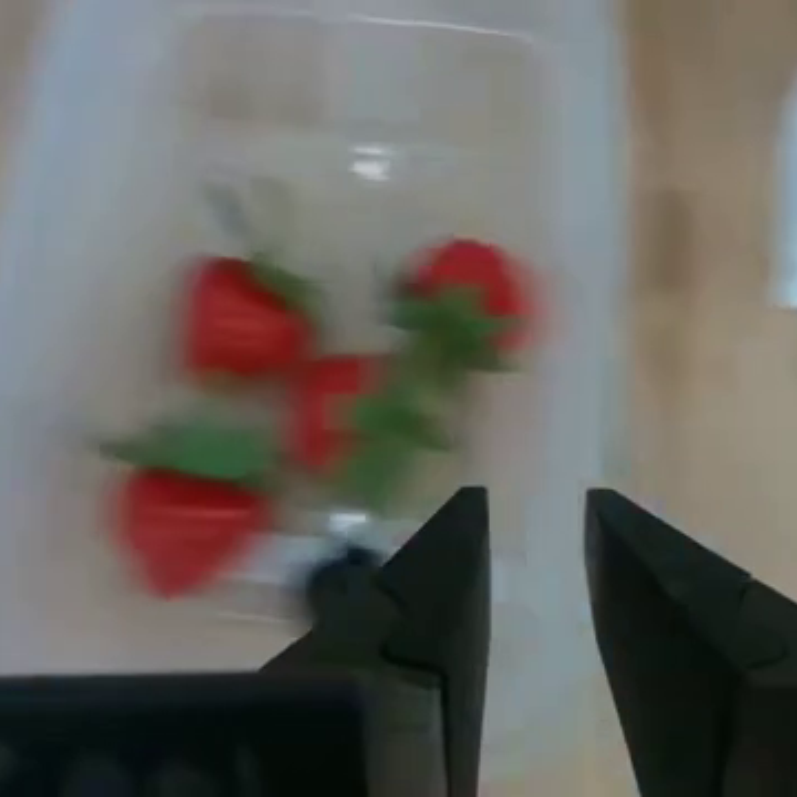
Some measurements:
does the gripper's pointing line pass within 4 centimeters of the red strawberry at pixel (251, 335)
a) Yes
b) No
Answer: b
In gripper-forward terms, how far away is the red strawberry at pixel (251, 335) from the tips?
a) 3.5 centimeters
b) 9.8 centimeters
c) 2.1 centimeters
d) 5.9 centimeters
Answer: d
